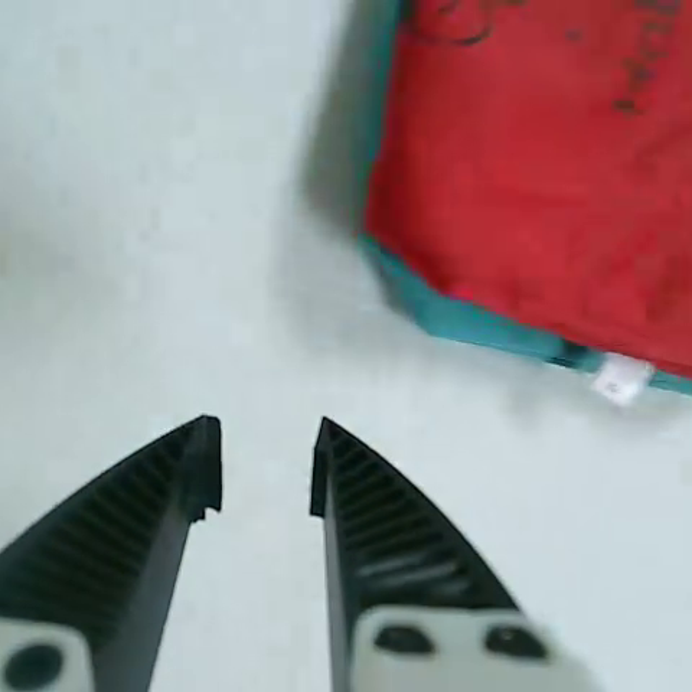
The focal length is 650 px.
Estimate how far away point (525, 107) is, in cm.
20.6
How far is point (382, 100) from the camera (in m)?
0.236
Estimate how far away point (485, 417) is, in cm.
24.1
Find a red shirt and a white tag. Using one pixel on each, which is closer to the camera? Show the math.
Red shirt: pixel (544, 159), depth: about 20.7 cm
White tag: pixel (622, 378), depth: about 23.1 cm
Compare the depths: 20.7 < 23.1
Closer to the camera: red shirt
